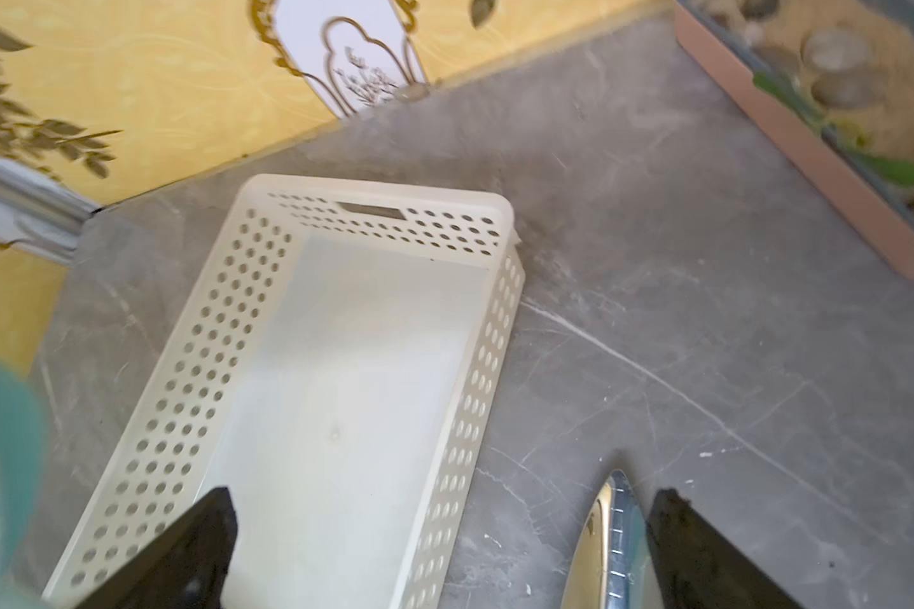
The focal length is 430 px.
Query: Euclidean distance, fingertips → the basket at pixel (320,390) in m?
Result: roughly 0.292 meters
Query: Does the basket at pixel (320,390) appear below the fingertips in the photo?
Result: no
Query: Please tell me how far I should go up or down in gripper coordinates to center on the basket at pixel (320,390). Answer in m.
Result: down 0.164 meters
